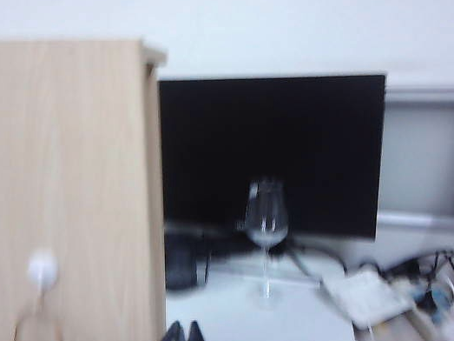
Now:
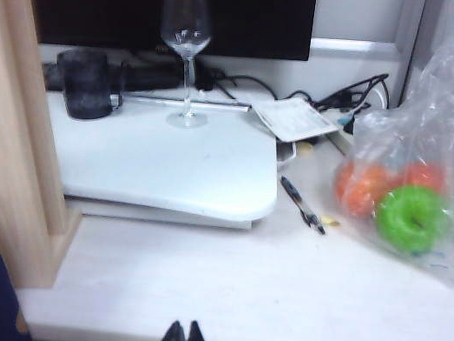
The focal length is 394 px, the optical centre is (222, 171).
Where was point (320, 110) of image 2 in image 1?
[390, 280]
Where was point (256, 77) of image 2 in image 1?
[325, 245]
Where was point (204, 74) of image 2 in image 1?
hidden
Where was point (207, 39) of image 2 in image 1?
[283, 230]
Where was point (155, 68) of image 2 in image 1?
[232, 238]
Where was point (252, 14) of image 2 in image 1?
[320, 199]
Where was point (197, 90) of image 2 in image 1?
[270, 258]
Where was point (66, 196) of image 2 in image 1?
out of view
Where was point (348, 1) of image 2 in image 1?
[406, 180]
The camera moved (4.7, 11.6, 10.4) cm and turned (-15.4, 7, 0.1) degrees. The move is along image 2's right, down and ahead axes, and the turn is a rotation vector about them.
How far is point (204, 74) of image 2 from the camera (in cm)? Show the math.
Match in image 1: hidden, so can't triangulate
Estimated depth ≈ 82.9 cm
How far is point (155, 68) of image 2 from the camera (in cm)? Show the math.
Match in image 1: (232, 238)
Lens distortion: small
Without the rotation = (232, 238) rotated by (15.4, -7, -0.1) degrees = (184, 131)
Shift in y = 131 - 68 = 63 px
Pixels from centre = 131 - 171 = -40 px
Depth = (focal length · move down - pixels from centre · move ahead) / shift = (394 · 11.6 - (-40) · 10.4) / 63 = (4570.4 - (-416)) / 63 = 4986.4 / 63 = 79.1 cm
